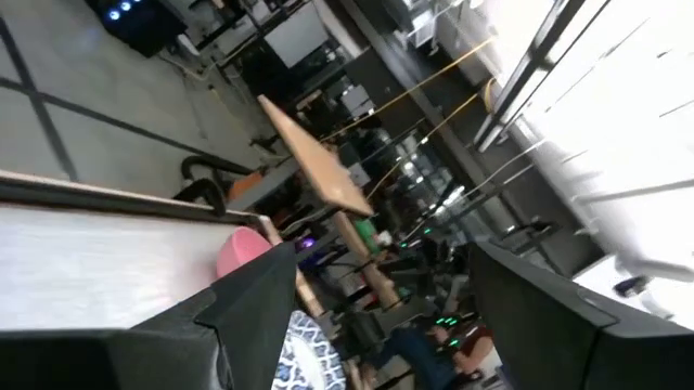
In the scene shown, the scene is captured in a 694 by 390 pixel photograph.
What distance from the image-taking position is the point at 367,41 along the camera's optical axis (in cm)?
491.5

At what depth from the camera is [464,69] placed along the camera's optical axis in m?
4.894

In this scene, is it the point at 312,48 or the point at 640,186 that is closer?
the point at 640,186

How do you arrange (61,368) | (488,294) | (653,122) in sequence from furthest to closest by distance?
(653,122) > (488,294) > (61,368)

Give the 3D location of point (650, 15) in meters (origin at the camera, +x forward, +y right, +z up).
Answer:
(2.470, 2.132, 1.302)

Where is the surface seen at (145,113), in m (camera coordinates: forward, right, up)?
(2.782, -1.630, 0.685)

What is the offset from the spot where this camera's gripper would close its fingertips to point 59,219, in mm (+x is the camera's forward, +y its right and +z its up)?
(307, -359, -6)

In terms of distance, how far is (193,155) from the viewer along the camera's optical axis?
10.140ft

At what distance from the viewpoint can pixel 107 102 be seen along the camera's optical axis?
239.1cm

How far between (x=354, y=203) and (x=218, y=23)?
3328 millimetres

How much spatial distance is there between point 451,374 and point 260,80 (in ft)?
13.932

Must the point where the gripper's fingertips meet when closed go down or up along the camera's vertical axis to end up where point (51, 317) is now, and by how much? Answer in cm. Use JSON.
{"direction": "down", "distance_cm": 9.8}

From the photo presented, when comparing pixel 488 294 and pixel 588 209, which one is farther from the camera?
pixel 588 209

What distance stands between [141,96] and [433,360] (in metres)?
3.140

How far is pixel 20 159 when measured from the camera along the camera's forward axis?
1486mm

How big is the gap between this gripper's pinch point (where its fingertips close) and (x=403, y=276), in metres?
0.617

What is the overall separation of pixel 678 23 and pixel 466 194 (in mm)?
2850

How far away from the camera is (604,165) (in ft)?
12.266

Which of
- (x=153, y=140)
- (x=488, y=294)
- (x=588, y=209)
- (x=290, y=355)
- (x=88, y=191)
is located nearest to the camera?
(x=488, y=294)

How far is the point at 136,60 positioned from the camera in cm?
327.2

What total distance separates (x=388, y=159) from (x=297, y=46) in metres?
1.901

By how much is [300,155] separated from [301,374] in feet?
5.776

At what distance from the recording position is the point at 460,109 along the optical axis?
4.877 m

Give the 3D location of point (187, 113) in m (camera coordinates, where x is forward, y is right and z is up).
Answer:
(3.593, -1.676, 0.882)

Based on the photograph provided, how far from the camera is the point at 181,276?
54.8 centimetres

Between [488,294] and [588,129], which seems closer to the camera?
[488,294]

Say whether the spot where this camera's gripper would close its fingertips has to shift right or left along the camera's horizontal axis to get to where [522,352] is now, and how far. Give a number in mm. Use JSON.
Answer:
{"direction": "right", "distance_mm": 29}
